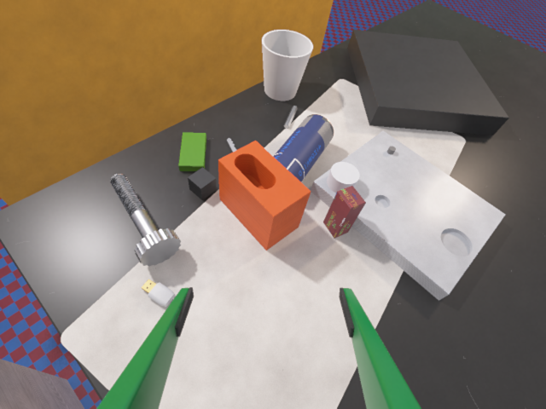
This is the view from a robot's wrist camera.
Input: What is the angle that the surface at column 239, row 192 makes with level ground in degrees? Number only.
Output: 90
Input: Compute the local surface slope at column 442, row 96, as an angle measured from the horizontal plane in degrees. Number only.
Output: 0
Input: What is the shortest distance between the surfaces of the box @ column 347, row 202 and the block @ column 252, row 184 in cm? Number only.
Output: 3.5
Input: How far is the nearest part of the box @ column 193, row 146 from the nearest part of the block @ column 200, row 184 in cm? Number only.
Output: 1.4
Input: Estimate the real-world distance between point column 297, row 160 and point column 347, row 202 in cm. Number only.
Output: 9.6
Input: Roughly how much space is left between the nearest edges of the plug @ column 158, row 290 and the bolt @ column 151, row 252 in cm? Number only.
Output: 1.4
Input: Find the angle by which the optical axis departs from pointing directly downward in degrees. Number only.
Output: 36
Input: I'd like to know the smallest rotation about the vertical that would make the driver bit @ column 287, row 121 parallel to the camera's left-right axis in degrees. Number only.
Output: 72
